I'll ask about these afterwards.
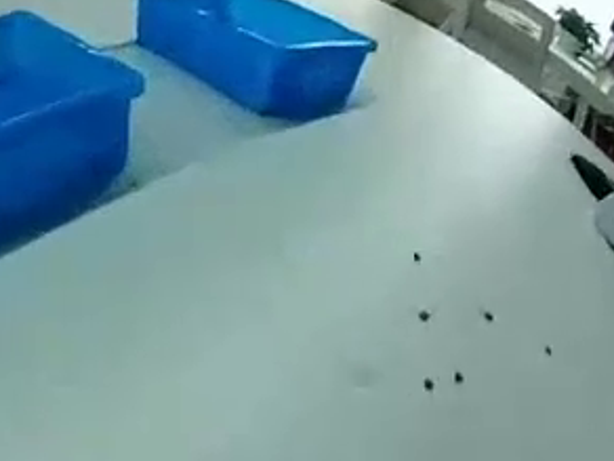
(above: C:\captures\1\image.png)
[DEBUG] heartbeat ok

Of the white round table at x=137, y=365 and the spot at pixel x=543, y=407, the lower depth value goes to the white round table at x=137, y=365.
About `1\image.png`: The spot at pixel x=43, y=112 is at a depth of 15 centimetres.
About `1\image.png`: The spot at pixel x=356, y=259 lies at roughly 22 centimetres from the camera.
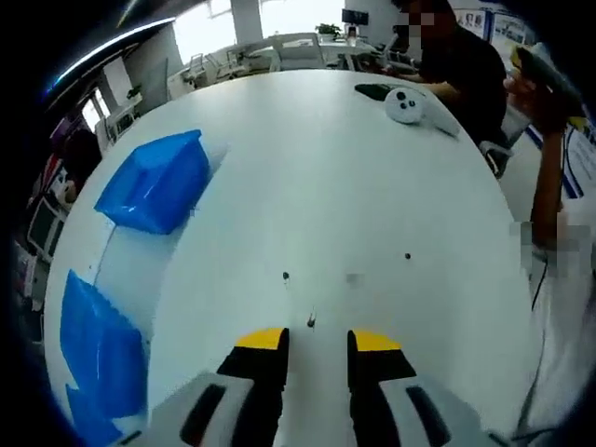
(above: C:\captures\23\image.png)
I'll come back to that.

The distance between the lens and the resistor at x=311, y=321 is 13 centimetres.
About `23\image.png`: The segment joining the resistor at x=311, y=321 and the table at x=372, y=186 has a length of 14 centimetres.
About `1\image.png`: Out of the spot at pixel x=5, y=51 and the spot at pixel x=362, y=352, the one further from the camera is the spot at pixel x=5, y=51.
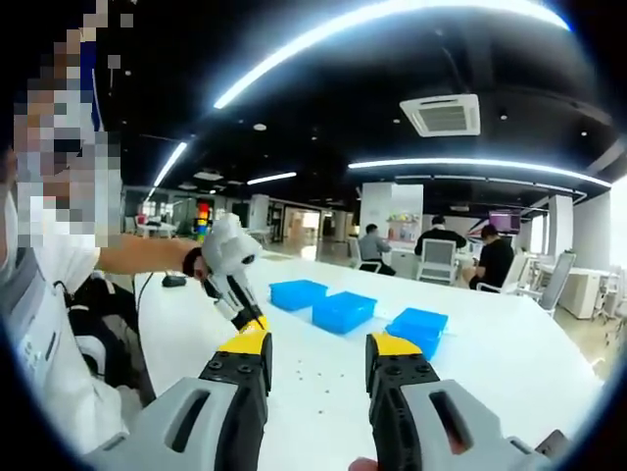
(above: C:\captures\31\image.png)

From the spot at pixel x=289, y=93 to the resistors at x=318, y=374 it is 284 centimetres.
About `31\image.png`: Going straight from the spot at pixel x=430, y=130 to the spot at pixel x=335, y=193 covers 285 centimetres.
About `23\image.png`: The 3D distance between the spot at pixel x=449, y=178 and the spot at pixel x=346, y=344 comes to 22 centimetres.
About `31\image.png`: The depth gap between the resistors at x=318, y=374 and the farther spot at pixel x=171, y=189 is 462 centimetres.
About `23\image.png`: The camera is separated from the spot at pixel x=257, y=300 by 14 centimetres.
